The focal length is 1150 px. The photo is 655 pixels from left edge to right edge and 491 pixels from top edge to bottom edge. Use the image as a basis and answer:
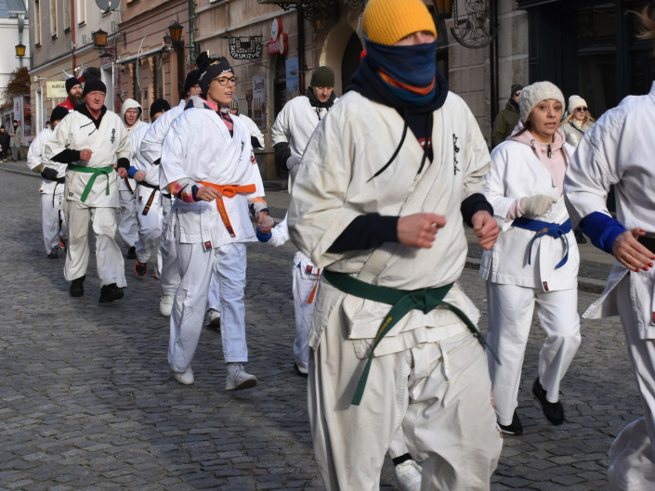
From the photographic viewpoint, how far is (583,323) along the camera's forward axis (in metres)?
9.20

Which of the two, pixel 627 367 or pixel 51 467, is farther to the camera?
pixel 627 367

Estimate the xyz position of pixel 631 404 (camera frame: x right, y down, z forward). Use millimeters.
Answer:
(1667, 872, 6286)

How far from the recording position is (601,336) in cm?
847

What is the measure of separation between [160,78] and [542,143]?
2925cm

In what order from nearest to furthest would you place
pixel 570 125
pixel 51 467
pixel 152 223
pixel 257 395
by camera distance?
pixel 51 467
pixel 257 395
pixel 570 125
pixel 152 223

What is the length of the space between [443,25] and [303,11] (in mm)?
6243

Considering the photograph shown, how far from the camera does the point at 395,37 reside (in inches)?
135

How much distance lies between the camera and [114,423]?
6.10 meters

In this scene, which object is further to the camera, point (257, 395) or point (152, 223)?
point (152, 223)

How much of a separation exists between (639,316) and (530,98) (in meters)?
2.32

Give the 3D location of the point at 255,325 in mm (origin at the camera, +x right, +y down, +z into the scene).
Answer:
(-576, 635, 9170)

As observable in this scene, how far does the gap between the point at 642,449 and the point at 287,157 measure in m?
5.44

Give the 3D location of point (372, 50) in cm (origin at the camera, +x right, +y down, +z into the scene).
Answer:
(14, -59, 350)

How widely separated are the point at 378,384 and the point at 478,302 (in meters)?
6.88

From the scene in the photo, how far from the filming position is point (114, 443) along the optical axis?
18.7 ft

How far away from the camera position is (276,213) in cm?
1960

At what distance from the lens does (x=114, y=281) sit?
10.7m

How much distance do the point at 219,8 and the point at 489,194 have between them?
82.1ft

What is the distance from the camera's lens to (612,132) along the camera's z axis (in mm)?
3890

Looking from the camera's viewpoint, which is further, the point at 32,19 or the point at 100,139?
the point at 32,19

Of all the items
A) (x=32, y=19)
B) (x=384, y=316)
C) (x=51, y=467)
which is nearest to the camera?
(x=384, y=316)

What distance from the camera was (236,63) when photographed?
29.2 m
